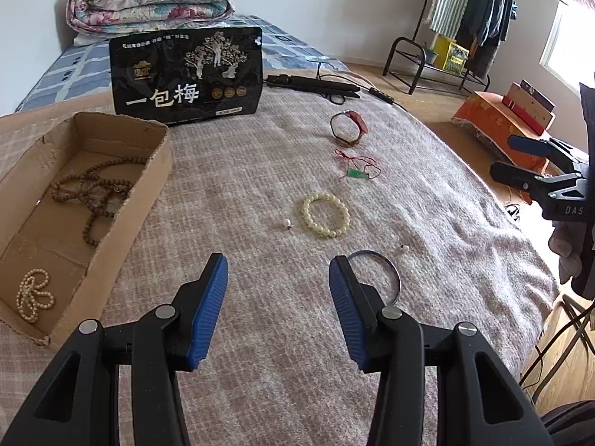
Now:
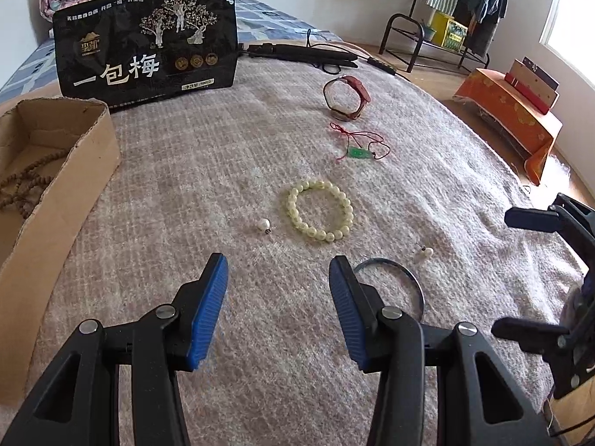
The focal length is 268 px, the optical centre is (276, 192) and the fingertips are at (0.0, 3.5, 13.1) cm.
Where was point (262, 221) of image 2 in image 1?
[285, 220]
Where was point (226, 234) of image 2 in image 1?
[259, 228]
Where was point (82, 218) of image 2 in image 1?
[146, 214]
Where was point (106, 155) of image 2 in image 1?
[165, 167]
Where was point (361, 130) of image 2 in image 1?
[359, 155]
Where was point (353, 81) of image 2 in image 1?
[354, 116]
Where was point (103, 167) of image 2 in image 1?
[163, 175]
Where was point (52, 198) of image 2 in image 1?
[135, 197]
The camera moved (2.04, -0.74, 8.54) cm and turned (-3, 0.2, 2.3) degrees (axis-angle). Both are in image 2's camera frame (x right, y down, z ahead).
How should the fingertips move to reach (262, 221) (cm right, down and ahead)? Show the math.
In image 1: (285, 220)
Lens distortion: small
Without the rotation = (285, 220) rotated by (3, -0.2, -2.3) degrees = (285, 206)
Disparity in x = 285 − 262 = 23 px
Pixels from centre = 285 − 276 = 9 px
Depth = (focal length × move right − pixels from centre × move ahead) / disparity = (268 × 2.04 − 9 × 8.54) / 23 = (546.72 − 76.86) / 23 = 469.86 / 23 = 20.4 cm
Right of the camera = (x − centre x) × depth / focal length = (262 − 276) × 20.4 / 268 = -1.1 cm
Down from the camera = (y − centre y) × depth / focal length = (221 − 192) × 20.4 / 268 = 2.2 cm
From the fingertips = (right, down, depth) − fingertips = (-1.1, 2.2, 20.4) − (0.0, 3.5, 13.1) = (-1.1, -1.3, 7.3) cm
Between the fingers? no
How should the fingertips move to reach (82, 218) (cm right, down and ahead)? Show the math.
In image 1: (146, 214)
Lens distortion: too large to triangulate
Estimated depth ≈ 17.6 cm
Right of the camera ≈ -15.8 cm
Down from the camera ≈ 2.2 cm
From the fingertips = (right, down, depth) − fingertips = (-15.8, 2.2, 17.6) − (0.0, 3.5, 13.1) = (-15.8, -1.3, 4.5) cm
Between the fingers? no
